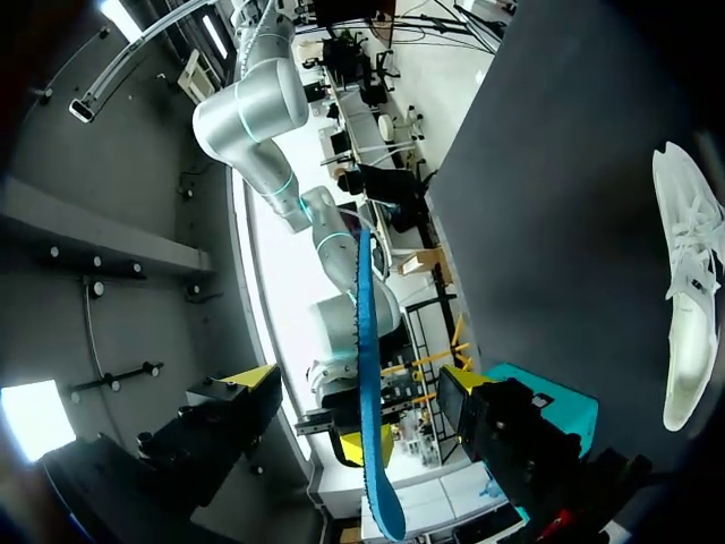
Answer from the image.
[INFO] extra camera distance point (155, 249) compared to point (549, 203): 1.39 meters
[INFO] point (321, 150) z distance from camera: 3.38 meters
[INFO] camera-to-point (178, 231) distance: 2.59 meters
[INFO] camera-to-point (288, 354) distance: 3.18 meters
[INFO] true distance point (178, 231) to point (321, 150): 2.49 meters
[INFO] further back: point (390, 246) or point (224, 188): point (224, 188)
